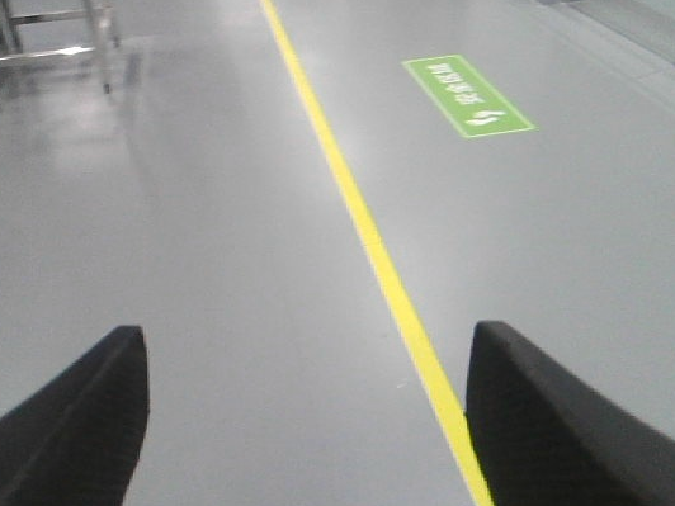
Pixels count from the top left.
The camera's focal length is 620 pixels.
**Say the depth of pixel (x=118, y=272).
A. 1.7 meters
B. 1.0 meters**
A

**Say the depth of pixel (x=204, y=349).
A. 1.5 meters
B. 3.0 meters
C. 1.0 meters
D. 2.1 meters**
A

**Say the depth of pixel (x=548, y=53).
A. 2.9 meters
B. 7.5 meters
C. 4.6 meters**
A

